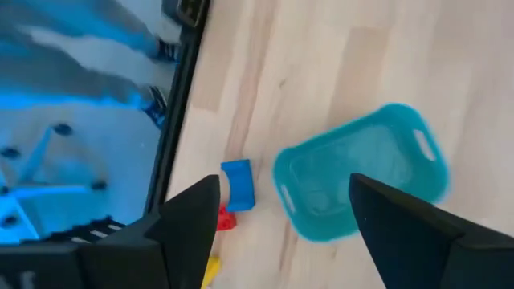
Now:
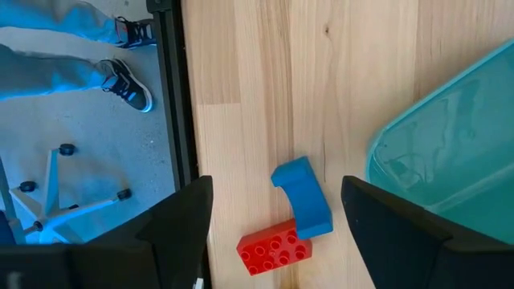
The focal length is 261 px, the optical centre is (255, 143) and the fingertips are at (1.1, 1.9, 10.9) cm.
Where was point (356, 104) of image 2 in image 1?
[289, 133]
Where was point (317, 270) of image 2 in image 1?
[234, 242]
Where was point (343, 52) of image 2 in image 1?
[288, 99]
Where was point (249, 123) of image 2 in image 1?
[219, 127]
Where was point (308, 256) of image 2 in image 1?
[231, 228]
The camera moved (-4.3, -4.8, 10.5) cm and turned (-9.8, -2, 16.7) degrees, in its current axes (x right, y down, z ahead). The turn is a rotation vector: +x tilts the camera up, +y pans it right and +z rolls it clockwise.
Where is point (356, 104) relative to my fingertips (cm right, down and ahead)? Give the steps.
Match in image 1: (289, 133)
Lens distortion: small
Corrected for the turn = (289, 133) rotated by (9.8, 2, -16.7) degrees = (288, 77)
Shift in x = 288 − 356 = -68 px
Pixels from centre = 288 − 255 = 33 px
Depth = (focal length × move right − pixels from centre × move ahead) ÷ shift = (261 × (-4.3) − 33 × 10.5) ÷ (-68) = (-1122.3 − 346.5) ÷ (-68) = -1468.8 ÷ (-68) = 21.6 cm
Right of the camera = (x − centre x) × depth ÷ focal length = (356 − 255) × 21.6 ÷ 261 = 8.4 cm
Down from the camera = (y − centre y) × depth ÷ focal length = (104 − 143) × 21.6 ÷ 261 = -3.2 cm
Offset = (right, down, depth) − fingertips = (8.4, -3.2, 21.6) − (1.1, 1.9, 10.9) = (7.3, -5.1, 10.7) cm
Between the fingers? no
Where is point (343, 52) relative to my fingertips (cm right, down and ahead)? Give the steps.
Match in image 1: (288, 99)
Lens distortion: small
Corrected for the turn = (288, 99) rotated by (9.8, 2, -16.7) degrees = (277, 42)
Shift in x = 277 − 343 = -66 px
Pixels from centre = 277 − 255 = 22 px
Depth = (focal length × move right − pixels from centre × move ahead) ÷ shift = (261 × (-4.3) − 22 × 10.5) ÷ (-66) = (-1122.3 − 231) ÷ (-66) = -1353.3 ÷ (-66) = 20.5 cm
Right of the camera = (x − centre x) × depth ÷ focal length = (343 − 255) × 20.5 ÷ 261 = 6.9 cm
Down from the camera = (y − centre y) × depth ÷ focal length = (52 − 143) × 20.5 ÷ 261 = -7.1 cm
Offset = (right, down, depth) − fingertips = (6.9, -7.1, 20.5) − (1.1, 1.9, 10.9) = (5.8, -9.0, 9.6) cm
Between the fingers? no
